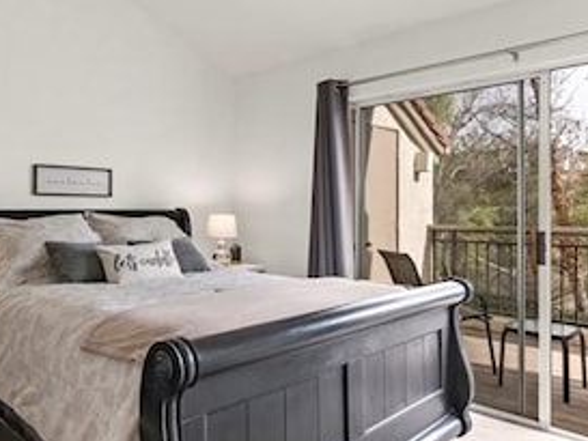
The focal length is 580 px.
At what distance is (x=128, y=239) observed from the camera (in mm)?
3576

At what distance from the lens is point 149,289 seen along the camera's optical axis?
281 cm

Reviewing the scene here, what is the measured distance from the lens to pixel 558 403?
3.79 m

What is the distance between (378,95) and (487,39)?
84cm

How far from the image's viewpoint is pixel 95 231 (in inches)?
143

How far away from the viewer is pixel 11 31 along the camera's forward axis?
353 cm

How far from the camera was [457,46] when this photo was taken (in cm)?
363

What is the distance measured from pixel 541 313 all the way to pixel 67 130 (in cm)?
322

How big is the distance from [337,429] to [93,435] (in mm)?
855

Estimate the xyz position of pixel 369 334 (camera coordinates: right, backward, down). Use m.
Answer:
(0.28, -2.26, 0.43)

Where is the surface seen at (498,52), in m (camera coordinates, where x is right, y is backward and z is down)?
(1.19, -3.43, -1.00)

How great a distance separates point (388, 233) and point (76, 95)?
2.46 meters

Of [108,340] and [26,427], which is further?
[26,427]

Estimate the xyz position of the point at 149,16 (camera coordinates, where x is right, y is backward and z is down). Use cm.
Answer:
(-115, -436, -161)

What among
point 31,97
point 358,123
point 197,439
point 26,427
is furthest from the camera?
point 358,123

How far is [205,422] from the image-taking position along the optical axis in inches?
65.8

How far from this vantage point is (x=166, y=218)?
13.5 feet

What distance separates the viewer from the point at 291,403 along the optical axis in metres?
1.96

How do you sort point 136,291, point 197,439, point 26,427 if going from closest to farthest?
point 197,439
point 26,427
point 136,291

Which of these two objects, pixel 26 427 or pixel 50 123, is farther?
pixel 50 123

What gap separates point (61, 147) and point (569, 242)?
3986mm

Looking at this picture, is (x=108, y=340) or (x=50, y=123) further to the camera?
(x=50, y=123)

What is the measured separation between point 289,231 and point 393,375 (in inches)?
89.5
